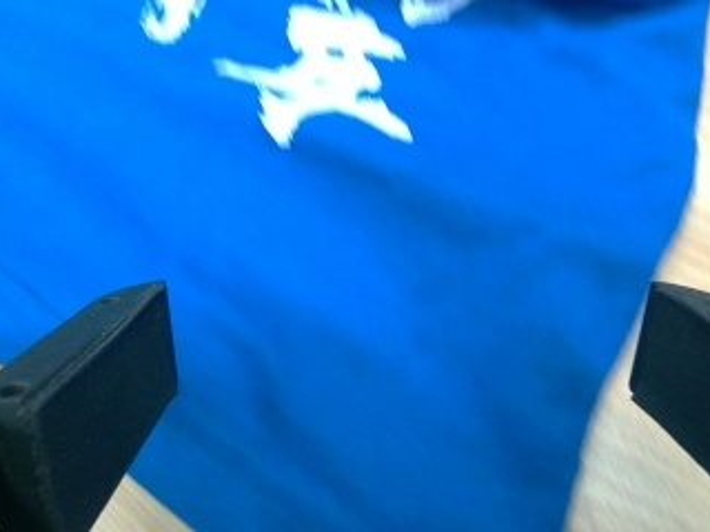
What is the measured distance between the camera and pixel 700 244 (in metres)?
0.133

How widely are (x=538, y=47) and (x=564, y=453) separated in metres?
0.125

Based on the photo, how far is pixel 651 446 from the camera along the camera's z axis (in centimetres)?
11.8

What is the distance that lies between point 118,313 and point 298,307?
6.2 cm

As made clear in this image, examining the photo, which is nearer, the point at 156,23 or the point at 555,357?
the point at 555,357

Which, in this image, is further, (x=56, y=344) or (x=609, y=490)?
(x=609, y=490)

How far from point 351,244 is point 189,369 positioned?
0.187 feet

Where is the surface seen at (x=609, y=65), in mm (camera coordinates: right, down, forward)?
(81, -64, 153)

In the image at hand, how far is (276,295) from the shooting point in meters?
0.136

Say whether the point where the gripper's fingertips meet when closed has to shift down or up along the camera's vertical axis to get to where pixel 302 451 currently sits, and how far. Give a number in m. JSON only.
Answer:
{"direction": "down", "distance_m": 0.041}

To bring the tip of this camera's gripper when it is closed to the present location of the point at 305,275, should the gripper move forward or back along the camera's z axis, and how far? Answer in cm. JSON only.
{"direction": "forward", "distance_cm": 2.6}

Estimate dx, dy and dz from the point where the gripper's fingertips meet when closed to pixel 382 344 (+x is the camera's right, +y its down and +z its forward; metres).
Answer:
(-0.002, 0.015, 0.018)

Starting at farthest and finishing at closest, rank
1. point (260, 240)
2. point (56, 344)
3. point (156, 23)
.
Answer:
point (156, 23)
point (260, 240)
point (56, 344)

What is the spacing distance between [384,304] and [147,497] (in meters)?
0.079

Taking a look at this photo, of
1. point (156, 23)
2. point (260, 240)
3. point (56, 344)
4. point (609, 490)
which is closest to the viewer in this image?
point (56, 344)

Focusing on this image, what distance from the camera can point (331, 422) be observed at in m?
0.124

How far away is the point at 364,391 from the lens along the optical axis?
12.6cm

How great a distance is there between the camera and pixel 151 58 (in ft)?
0.532

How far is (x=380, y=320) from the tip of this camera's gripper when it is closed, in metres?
0.023

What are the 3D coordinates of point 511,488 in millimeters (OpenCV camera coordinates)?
(38, 54, 116)

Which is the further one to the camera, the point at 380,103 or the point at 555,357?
the point at 380,103

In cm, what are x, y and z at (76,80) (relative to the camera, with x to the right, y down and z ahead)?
(-9.3, -6.2, 16.1)

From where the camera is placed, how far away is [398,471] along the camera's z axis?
11.9 centimetres

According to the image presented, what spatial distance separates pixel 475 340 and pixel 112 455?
3.49 inches

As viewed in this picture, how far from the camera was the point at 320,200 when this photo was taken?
14.7cm

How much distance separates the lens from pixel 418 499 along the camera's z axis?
0.383 feet

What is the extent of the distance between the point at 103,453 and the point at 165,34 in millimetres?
146
